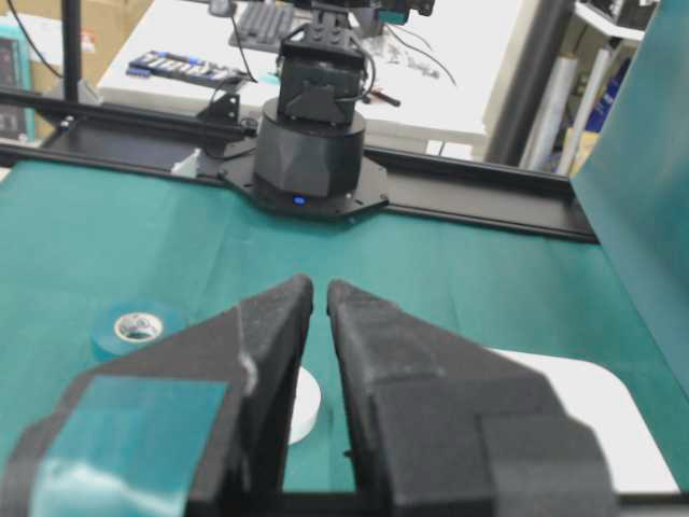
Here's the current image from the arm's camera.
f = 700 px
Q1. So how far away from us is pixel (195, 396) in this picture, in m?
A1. 0.083 m

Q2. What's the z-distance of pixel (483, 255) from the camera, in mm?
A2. 810 mm

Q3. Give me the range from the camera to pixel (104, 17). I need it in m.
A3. 2.252 m

